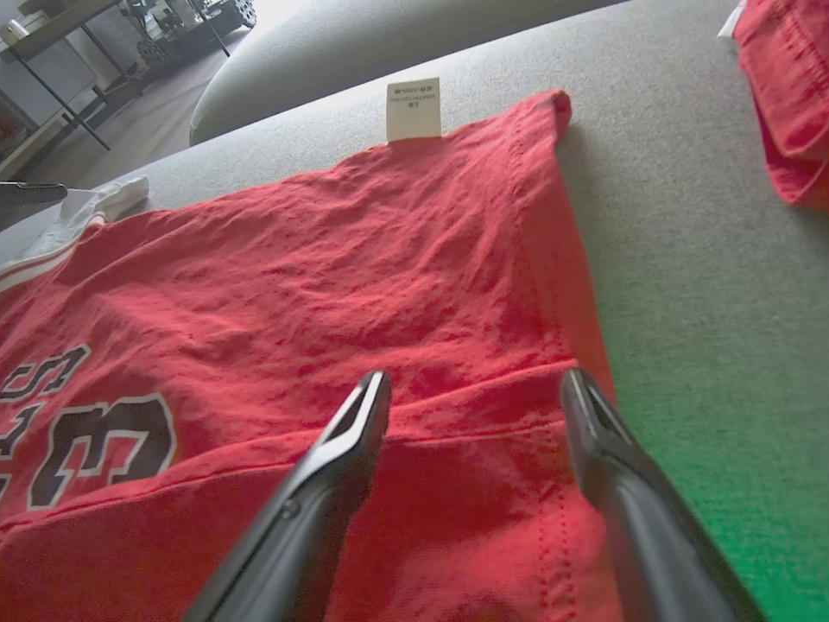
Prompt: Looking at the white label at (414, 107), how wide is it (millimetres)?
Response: 25

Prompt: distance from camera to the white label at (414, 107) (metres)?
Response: 0.20

